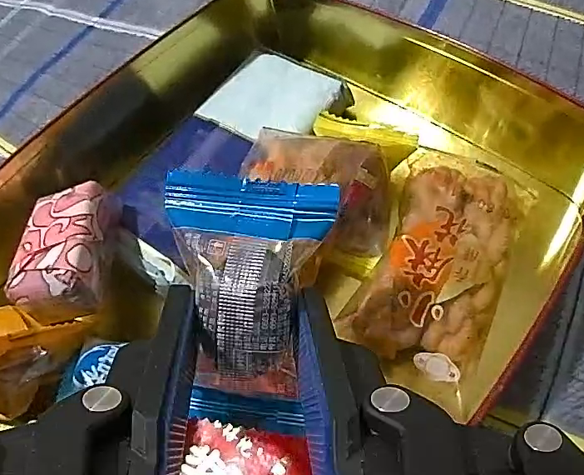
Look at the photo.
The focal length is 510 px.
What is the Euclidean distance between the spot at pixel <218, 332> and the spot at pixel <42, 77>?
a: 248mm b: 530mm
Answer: a
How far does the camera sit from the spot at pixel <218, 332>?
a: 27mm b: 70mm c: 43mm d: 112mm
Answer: d
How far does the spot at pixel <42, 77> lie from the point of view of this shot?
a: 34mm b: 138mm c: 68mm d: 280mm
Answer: d
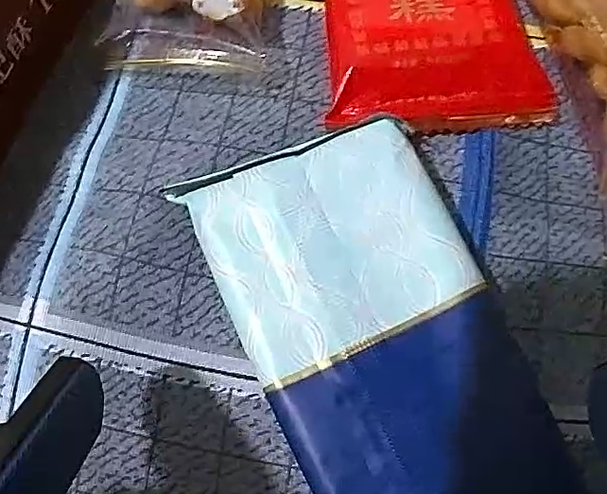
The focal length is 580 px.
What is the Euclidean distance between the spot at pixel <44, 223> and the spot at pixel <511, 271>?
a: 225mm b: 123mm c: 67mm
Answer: b
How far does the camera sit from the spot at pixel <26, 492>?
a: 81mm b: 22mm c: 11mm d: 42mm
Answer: a
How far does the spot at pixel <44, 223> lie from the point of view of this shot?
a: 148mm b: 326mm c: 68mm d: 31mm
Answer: a
